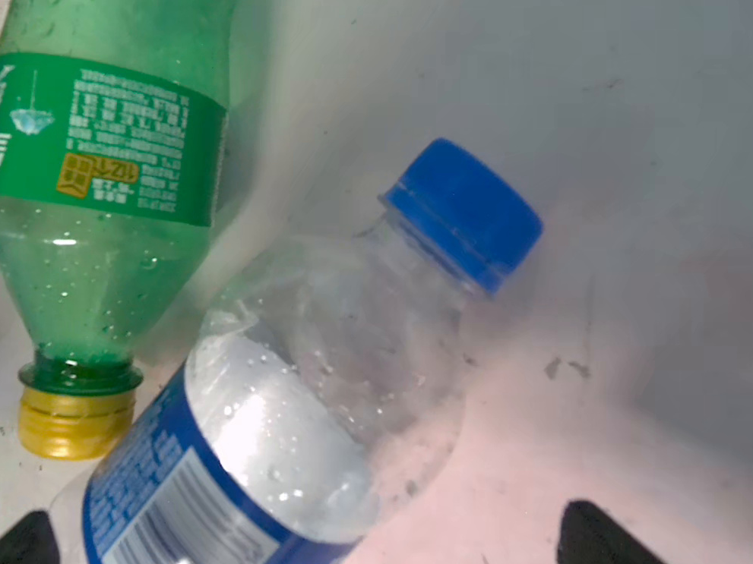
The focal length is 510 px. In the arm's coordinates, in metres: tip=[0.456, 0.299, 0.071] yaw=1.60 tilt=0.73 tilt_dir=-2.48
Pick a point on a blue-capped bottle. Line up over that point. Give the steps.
Blue-capped bottle: at (272, 474)
Spot straight below the gripper: (302, 530)
Offset right in the picture ≈ -0.005 m
Offset up in the picture ≈ 0.009 m
Picture right, in the arm's axes = (cos(yaw), sin(yaw)) = (cos(1.60), sin(1.60)) = (-0.029, 1.000)
Picture up, in the arm's axes = (-sin(yaw), cos(yaw)) = (-1.000, -0.029)
Move = offset right × picture right + offset up × picture up = -0.005 × (-0.029, 1.000) + 0.009 × (-1.000, -0.029) = (-0.009, -0.005) m
Goal = tip + move = (0.456, 0.299) + (-0.009, -0.005) = (0.447, 0.294) m
Length of the move = √((-0.009)² + (-0.005)²) = 0.010 m
Lined up before moving (within 0.02 m)? 0.010 < 0.02, so yes
